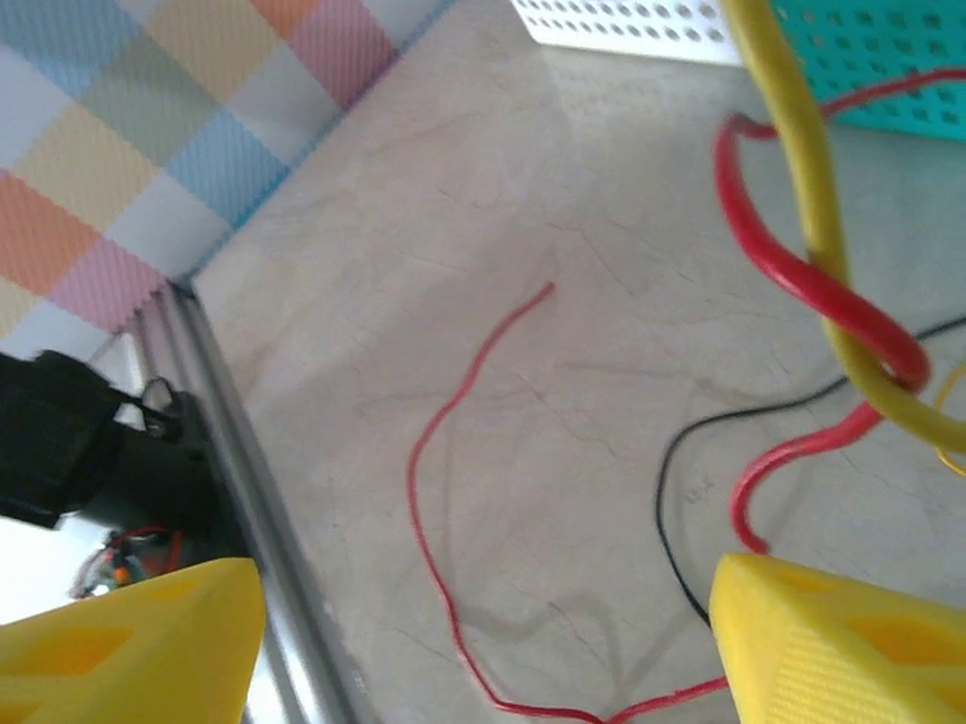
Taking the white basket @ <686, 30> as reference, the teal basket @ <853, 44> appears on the right side in the photo.
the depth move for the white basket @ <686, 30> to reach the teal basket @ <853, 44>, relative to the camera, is closer
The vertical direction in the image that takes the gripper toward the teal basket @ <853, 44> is up.
